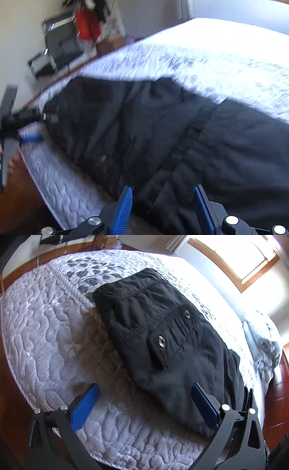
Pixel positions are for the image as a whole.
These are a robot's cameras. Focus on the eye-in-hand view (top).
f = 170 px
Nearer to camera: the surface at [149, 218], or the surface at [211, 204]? the surface at [211, 204]
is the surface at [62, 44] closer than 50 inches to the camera no
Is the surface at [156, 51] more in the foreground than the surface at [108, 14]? yes
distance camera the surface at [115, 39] 90.5 inches
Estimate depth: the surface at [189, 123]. 10.1 inches
